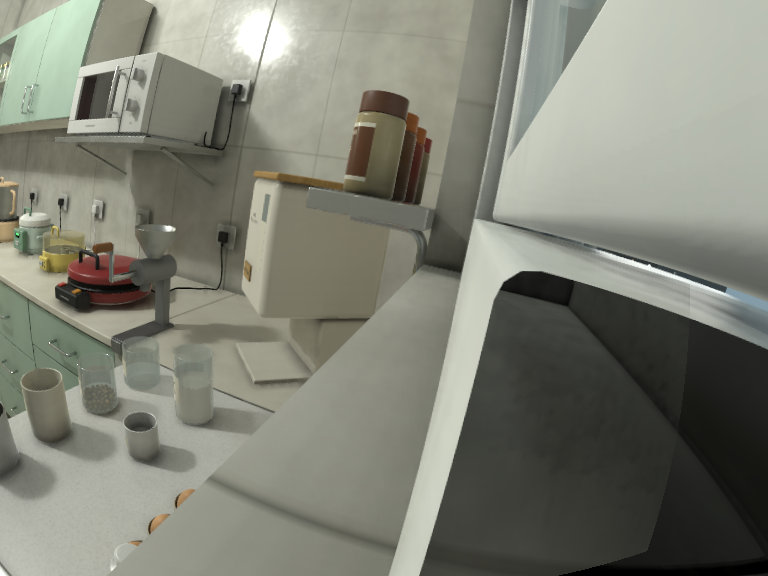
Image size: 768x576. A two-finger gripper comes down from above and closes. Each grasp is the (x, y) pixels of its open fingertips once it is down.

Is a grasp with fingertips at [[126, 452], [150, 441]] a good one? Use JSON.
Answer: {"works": false, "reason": "finger_hits_object"}

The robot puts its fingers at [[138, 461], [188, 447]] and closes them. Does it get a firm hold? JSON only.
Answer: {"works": false, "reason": "misses"}

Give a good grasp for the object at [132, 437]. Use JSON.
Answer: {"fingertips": [[116, 447], [170, 441]]}

